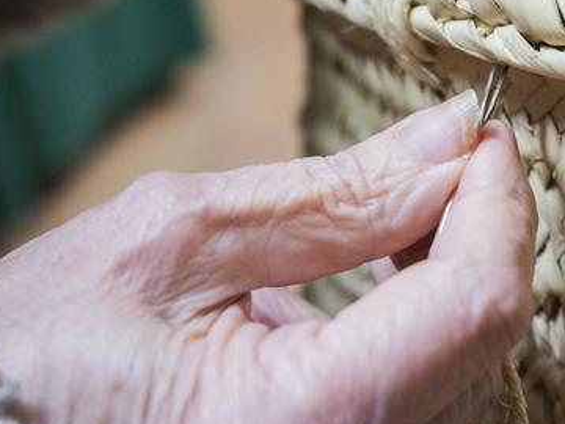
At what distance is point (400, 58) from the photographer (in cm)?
36

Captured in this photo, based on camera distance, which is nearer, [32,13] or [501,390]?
[501,390]

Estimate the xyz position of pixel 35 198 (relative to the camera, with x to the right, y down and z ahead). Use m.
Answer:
(-0.33, -0.02, 1.59)

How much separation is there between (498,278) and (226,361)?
0.07 m

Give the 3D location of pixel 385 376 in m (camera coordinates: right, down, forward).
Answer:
(0.03, 0.04, 0.27)

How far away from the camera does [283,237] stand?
1.03 ft

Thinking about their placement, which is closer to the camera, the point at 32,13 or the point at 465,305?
the point at 465,305

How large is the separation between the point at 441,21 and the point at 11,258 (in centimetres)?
14

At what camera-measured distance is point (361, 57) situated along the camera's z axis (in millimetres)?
434

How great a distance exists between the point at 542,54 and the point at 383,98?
0.13 m

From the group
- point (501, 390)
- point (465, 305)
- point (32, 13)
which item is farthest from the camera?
point (32, 13)

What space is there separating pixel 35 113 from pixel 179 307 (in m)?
1.30

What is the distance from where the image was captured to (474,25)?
0.31 meters

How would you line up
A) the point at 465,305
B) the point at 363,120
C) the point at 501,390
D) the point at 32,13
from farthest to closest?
the point at 32,13, the point at 363,120, the point at 501,390, the point at 465,305

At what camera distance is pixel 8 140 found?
150cm

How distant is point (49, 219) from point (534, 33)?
1251mm

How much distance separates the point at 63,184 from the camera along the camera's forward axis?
164cm

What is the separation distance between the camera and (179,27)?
186 centimetres

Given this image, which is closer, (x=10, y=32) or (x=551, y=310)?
(x=551, y=310)

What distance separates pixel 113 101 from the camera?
5.71ft

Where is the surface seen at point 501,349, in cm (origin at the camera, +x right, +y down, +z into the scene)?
(6, 4, 29)

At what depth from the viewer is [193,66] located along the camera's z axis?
194 cm

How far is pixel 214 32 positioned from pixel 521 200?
173 cm
